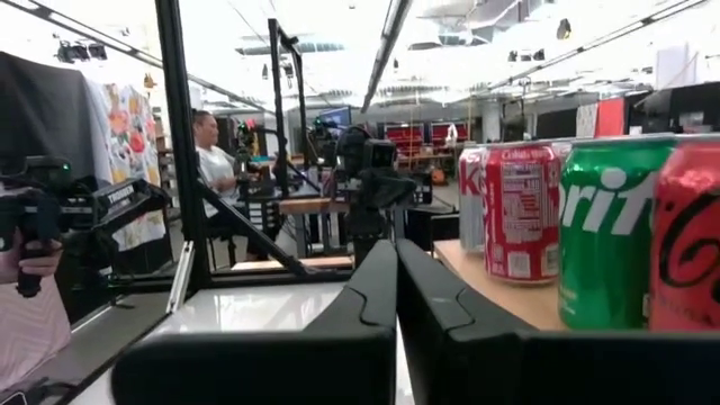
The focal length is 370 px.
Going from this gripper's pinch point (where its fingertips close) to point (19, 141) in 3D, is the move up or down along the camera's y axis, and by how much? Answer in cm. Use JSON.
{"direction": "up", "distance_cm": 42.2}

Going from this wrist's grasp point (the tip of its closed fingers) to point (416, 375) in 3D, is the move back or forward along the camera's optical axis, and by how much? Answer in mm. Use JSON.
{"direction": "back", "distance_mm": 27}

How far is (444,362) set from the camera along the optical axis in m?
0.063

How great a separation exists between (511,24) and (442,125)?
1493mm

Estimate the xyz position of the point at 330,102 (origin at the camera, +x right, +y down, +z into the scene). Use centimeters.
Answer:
(-34.5, -135.1, 496.4)

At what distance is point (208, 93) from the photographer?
458.8 centimetres

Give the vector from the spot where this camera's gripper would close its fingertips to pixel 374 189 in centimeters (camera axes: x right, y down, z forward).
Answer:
(2.0, -3.8, 48.0)

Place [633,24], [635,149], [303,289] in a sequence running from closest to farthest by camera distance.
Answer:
[635,149], [303,289], [633,24]

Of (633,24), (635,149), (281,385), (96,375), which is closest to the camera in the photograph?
(281,385)

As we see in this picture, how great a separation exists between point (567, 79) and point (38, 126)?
5.587m

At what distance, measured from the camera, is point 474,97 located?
4.907 meters

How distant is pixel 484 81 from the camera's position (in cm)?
483.9

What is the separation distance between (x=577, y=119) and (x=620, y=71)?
3.148 feet

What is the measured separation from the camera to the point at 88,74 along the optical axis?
114.93 inches

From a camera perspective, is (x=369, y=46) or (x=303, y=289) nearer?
(x=303, y=289)

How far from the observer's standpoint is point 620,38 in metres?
4.418

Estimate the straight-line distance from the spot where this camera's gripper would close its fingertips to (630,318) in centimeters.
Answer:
17.8

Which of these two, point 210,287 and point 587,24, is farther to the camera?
point 587,24

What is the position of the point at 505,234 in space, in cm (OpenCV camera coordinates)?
(12.8, 2.8, 30.8)

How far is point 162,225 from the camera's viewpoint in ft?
11.622

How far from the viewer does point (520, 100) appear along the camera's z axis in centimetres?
469.1

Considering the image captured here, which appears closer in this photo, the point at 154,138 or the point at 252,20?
the point at 154,138

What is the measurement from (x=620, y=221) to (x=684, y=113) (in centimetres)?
424.4

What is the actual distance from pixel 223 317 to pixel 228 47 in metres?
4.582

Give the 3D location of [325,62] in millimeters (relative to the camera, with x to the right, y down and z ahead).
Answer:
(-389, -1826, 4748)

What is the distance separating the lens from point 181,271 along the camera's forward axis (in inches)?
29.58

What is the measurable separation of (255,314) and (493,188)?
0.529 metres
